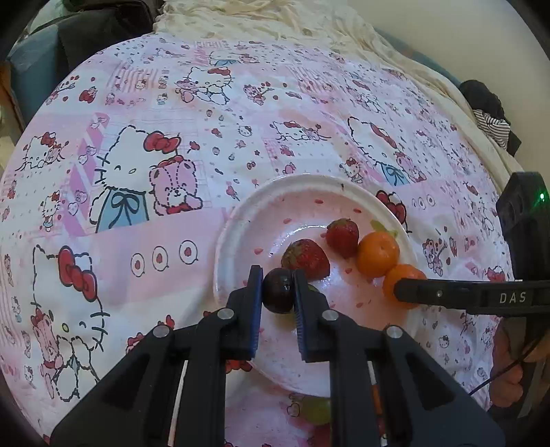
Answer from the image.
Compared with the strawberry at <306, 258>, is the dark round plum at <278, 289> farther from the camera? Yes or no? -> no
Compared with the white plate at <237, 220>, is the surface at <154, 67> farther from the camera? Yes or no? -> yes
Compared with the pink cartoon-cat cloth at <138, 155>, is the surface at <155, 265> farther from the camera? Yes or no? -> no
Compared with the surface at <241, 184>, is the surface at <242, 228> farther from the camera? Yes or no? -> no
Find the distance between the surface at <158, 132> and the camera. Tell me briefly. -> That's 195 millimeters.
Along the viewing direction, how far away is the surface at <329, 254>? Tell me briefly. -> 194 millimeters, roughly.
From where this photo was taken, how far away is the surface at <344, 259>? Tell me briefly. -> I'd say 195 millimeters.
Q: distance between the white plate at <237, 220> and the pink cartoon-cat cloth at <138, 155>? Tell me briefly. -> About 129 millimeters apart.
